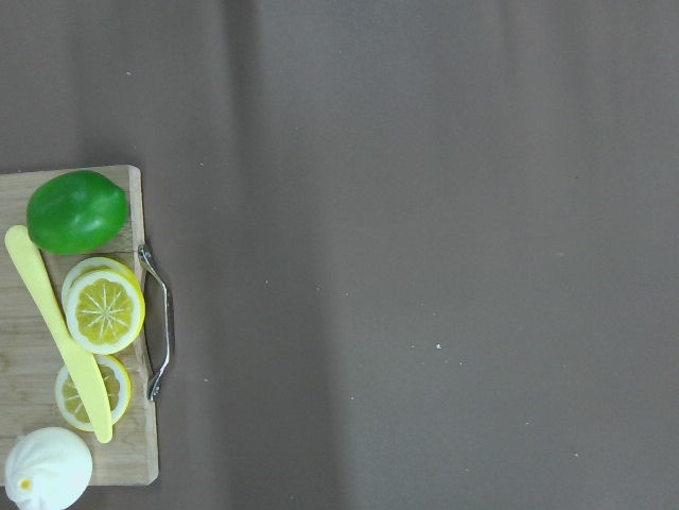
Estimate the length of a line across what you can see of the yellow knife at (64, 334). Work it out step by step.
Real span: about 16.9 cm
Endpoints: (14, 227), (112, 433)
Span in pixels = sqrt((112 - 14)^2 + (433 - 227)^2) = 228 px
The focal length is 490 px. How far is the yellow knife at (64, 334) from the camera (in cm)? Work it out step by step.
Distance from the camera = focal length * real span / span in pixels = 490 * 16.9 / 228 = 36.3 cm
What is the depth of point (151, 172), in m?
0.38
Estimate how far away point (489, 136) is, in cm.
35.4
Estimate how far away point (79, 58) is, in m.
0.38
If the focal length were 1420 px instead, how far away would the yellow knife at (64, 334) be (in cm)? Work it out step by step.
Distance from the camera = focal length * real span / span in pixels = 1420 * 16.9 / 228 = 105.3 cm
